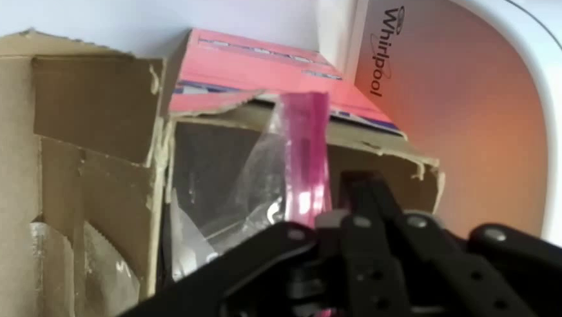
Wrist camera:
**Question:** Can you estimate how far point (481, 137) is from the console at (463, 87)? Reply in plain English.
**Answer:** The distance from the console at (463, 87) to point (481, 137) is 3.2 cm.

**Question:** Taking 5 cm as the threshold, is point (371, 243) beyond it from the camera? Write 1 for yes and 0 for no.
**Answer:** 1

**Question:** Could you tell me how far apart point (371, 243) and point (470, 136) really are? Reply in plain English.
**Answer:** The direct distance between point (371, 243) and point (470, 136) works out to 19.9 cm.

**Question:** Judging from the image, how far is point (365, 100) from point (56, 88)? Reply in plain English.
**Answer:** The straight-line distance between point (365, 100) and point (56, 88) is 14.8 cm.

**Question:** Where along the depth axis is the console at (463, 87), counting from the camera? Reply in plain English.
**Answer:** The console at (463, 87) appears at a camera distance of 28.7 cm.

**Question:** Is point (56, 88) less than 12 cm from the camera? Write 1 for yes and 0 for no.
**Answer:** 0

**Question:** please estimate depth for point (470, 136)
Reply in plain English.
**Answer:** The range from the camera to point (470, 136) is 28.8 cm.

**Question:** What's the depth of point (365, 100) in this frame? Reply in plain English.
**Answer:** Point (365, 100) appears at a camera distance of 24.9 cm.

